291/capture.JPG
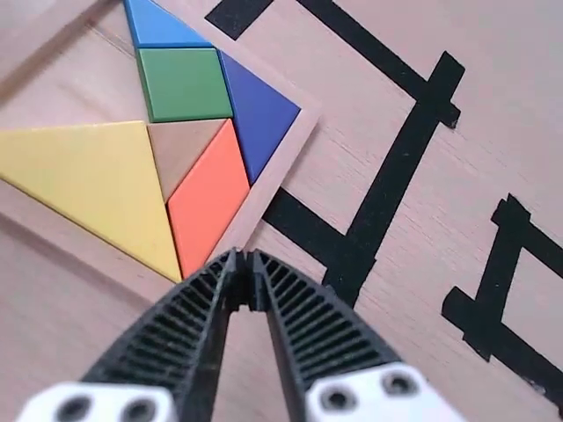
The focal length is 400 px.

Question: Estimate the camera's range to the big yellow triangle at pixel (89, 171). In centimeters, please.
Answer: Somewhere near 15.2 cm.

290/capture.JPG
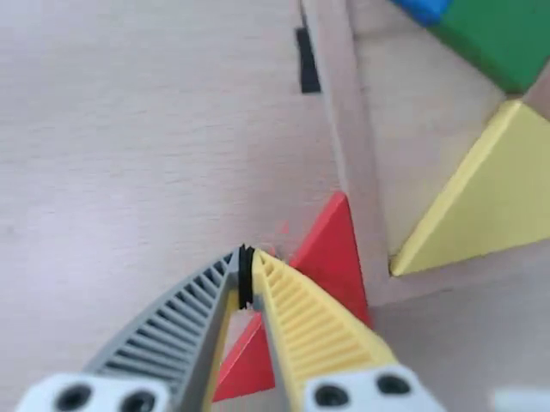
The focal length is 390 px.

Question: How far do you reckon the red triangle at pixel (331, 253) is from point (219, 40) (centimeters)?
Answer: ~8.2 cm

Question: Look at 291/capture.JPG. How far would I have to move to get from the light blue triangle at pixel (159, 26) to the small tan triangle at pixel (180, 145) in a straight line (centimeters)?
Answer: Estimated: 6.0 cm.

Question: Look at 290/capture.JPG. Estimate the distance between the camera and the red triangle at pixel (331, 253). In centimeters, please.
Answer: Around 14.2 cm.

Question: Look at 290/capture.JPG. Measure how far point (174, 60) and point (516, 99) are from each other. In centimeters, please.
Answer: Around 11.3 cm.

